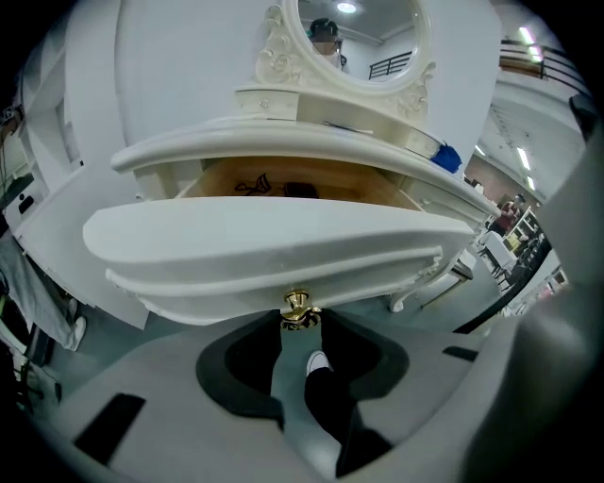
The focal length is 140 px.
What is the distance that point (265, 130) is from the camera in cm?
12.0

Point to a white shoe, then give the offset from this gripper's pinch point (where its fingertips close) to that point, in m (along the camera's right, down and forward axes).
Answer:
(319, 359), offset (0.075, 0.465, 0.406)

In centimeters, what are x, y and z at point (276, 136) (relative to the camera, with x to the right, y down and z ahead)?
(-2.4, -10.6, 12.3)

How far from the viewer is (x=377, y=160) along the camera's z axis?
154 millimetres

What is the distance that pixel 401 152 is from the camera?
0.154 m

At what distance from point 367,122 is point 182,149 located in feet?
1.774

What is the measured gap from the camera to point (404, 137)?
0.371 meters

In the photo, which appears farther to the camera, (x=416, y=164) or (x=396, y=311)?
(x=396, y=311)

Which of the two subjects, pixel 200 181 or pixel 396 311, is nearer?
pixel 200 181

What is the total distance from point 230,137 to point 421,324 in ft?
3.988

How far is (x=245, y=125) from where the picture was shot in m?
0.118

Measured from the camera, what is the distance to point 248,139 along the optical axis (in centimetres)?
11.9

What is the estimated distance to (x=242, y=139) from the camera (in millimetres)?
118

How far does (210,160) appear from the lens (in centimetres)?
18.1

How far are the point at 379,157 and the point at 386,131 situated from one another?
44.5cm

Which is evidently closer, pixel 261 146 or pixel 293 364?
pixel 261 146

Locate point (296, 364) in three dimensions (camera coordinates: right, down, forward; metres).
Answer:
(-0.017, 0.580, 0.548)

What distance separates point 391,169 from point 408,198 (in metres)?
0.059

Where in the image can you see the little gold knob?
[296, 307]
